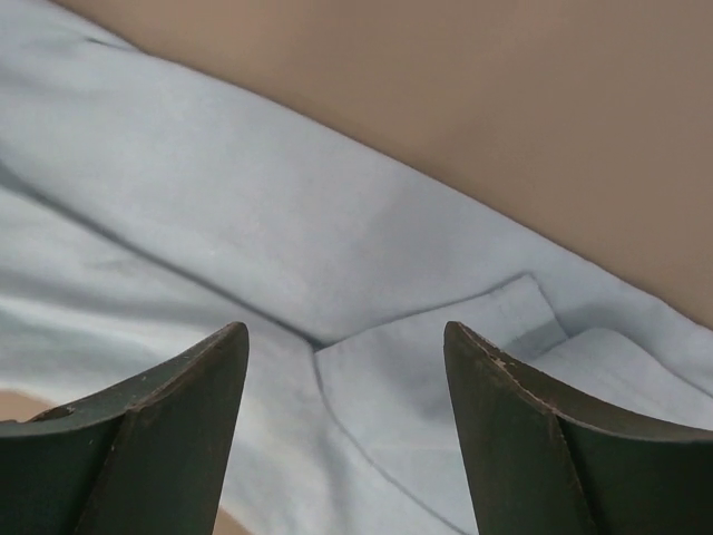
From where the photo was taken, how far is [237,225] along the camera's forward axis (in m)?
0.24

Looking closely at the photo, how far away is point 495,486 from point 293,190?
0.18 m

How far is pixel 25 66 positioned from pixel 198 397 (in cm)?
24.1

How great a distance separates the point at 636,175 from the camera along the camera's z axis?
22.4cm

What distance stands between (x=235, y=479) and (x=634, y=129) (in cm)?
29.6

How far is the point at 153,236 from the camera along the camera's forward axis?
0.24 m

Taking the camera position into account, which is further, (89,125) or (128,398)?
(89,125)

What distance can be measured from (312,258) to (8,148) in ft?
0.59

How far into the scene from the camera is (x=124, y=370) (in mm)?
252

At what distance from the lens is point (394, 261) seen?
0.24 metres

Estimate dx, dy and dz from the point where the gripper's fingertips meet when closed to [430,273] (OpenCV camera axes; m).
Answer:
(0.044, -0.019, 0.086)

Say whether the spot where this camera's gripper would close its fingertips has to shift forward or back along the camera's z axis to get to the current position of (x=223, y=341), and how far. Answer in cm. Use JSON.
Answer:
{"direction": "back", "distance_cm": 2.9}

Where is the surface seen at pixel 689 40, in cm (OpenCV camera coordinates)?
(16.4, -11.4, 21.3)

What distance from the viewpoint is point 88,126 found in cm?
23.5

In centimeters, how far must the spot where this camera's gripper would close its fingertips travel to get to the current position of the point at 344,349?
9.7

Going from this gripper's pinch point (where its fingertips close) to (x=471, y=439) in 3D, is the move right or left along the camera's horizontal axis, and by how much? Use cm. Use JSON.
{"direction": "right", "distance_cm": 3.4}

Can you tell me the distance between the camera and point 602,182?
22.6cm

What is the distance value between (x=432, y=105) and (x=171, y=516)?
0.21 m

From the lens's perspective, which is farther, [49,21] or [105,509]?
[49,21]

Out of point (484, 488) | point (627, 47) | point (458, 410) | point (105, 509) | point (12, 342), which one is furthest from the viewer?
point (12, 342)

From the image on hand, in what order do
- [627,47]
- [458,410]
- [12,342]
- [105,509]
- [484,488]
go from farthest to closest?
1. [12,342]
2. [627,47]
3. [458,410]
4. [484,488]
5. [105,509]

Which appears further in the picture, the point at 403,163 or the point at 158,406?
the point at 403,163

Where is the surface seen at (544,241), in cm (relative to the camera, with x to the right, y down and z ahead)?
(9.9, -1.6, 22.9)

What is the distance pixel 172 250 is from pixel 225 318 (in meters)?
0.05

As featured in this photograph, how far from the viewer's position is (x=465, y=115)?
0.23m

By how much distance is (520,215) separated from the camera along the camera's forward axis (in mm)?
231

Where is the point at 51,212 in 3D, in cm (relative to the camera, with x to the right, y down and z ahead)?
(-17.1, -3.3, 24.2)
